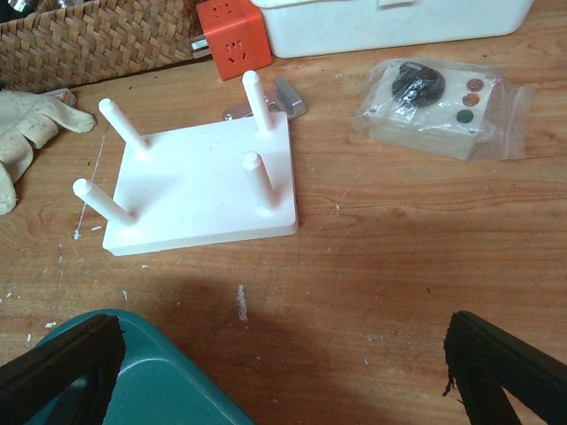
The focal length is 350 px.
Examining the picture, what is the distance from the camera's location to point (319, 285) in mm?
246

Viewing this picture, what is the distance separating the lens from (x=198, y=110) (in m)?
0.362

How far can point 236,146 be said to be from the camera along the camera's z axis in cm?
30.6

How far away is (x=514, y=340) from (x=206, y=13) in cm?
37.2

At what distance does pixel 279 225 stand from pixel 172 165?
4.72 inches

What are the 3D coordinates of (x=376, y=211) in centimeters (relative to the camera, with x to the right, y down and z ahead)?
(7.5, 0.0, 26.7)

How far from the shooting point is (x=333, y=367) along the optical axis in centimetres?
21.8

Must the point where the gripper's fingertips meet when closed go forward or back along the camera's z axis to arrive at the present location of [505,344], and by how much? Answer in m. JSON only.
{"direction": "back", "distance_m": 0.025}

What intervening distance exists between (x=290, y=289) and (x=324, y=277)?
2.6 cm

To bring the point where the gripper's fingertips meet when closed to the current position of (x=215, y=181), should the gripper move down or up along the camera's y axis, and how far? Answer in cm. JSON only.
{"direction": "up", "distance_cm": 5.7}

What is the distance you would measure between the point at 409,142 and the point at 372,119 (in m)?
0.038

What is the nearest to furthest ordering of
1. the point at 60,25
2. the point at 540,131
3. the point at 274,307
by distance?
1. the point at 274,307
2. the point at 540,131
3. the point at 60,25

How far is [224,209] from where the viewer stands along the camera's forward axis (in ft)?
0.901

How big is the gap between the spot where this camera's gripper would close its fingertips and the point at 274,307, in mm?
153

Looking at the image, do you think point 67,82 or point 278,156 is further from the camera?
point 67,82

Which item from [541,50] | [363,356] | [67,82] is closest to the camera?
[363,356]

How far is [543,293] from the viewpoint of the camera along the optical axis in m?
0.218

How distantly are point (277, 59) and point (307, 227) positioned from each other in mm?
212

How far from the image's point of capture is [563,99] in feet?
0.946

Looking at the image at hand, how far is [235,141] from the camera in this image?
30.9cm

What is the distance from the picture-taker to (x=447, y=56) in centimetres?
33.8

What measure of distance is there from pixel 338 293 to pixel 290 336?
0.045 m

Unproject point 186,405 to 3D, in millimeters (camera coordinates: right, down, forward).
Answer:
(-60, 124, 218)

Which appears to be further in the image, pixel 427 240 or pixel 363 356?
pixel 427 240

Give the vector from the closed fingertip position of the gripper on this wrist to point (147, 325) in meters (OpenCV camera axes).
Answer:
(-0.072, 0.028, 0.088)

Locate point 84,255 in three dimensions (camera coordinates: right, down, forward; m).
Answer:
(-0.169, 0.039, 0.295)
